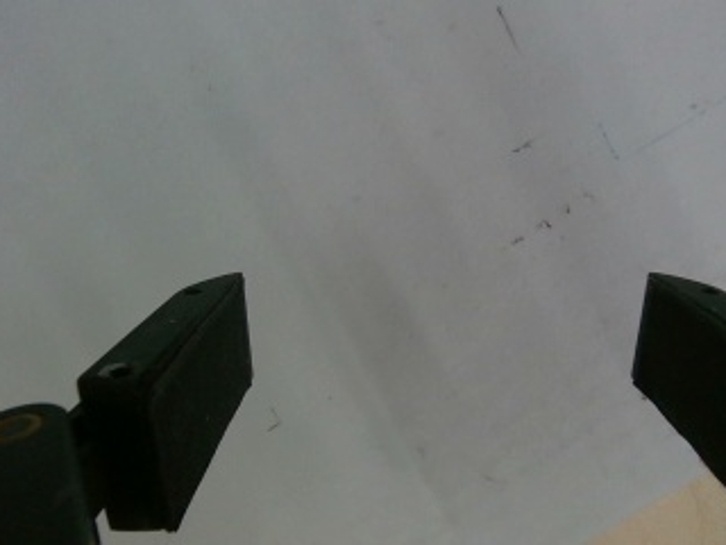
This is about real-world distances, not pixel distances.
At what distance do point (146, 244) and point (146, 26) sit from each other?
0.224ft

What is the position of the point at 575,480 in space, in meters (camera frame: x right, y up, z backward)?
(0.078, -0.076, -0.175)

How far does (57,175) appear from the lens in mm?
163

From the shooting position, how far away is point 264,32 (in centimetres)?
15.8

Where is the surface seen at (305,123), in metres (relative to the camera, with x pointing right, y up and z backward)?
(-0.018, 0.048, -0.161)

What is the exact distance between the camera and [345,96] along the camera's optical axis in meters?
0.16

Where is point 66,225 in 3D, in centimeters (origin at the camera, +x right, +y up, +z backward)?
(-9.5, 1.5, -16.5)

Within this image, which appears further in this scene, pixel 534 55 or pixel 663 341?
pixel 534 55

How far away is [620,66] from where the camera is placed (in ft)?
0.52

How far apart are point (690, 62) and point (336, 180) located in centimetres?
12.7

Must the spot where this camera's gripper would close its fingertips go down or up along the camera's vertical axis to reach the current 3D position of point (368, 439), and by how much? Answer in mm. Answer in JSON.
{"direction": "down", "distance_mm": 50}

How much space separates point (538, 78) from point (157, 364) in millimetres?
147

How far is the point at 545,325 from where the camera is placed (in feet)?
0.56

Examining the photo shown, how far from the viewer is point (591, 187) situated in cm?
16.4

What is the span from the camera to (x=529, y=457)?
0.571 ft

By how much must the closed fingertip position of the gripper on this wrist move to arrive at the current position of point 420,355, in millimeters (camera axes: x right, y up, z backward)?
(4, -20, -59)

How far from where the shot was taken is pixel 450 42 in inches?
6.25

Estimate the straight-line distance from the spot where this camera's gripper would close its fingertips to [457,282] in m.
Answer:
0.06

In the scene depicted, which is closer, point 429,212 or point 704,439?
point 704,439

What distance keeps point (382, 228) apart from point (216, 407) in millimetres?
93

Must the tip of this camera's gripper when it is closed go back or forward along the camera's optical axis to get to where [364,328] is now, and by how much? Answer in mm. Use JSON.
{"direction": "forward", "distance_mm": 57}

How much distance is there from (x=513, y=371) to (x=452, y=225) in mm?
56

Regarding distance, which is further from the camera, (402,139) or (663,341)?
(402,139)

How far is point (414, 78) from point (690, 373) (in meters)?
0.12

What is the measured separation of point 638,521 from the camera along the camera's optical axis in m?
0.19
